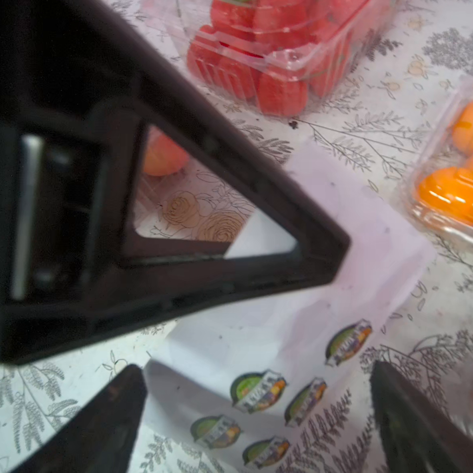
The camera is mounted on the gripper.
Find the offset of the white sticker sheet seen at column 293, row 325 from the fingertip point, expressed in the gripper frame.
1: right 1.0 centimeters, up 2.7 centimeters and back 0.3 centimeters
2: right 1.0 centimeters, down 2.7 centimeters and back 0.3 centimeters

1

